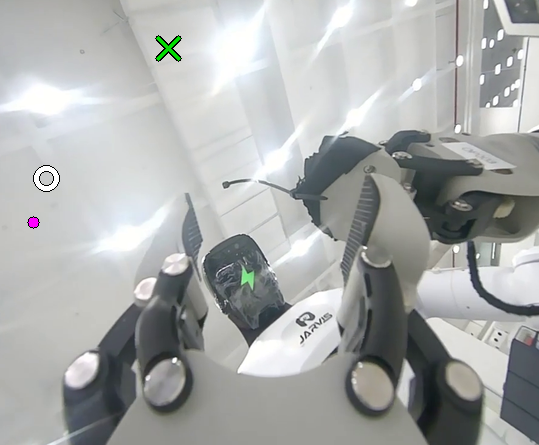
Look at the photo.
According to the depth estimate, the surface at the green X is 3.70 metres from the camera.
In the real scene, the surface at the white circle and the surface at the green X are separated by 2.42 metres, point to point.
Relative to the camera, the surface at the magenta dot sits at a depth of 3.46 metres.
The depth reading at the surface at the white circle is 3.41 metres.
